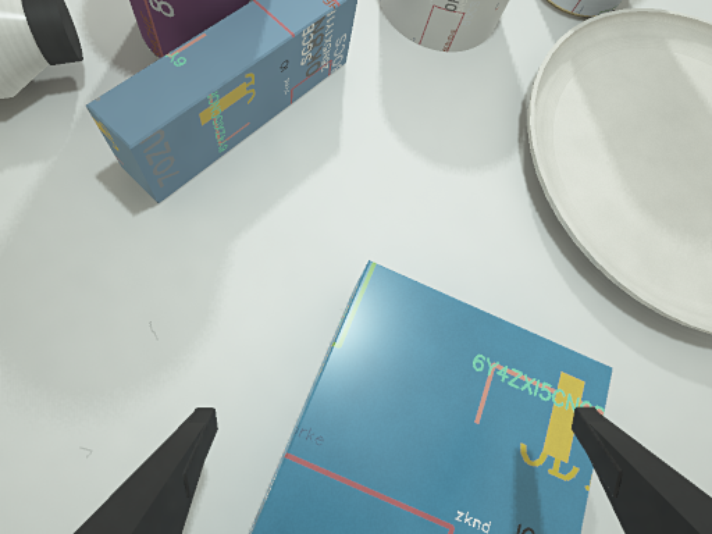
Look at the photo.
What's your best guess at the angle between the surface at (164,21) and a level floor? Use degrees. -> About 90 deg.
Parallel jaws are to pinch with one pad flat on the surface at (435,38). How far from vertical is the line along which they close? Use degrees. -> About 90 deg.
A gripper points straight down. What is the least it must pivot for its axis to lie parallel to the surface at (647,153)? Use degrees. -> About 90 deg.
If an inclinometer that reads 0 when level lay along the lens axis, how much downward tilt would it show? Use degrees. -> About 69 deg.
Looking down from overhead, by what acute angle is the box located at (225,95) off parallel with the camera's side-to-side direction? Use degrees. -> About 47 deg.
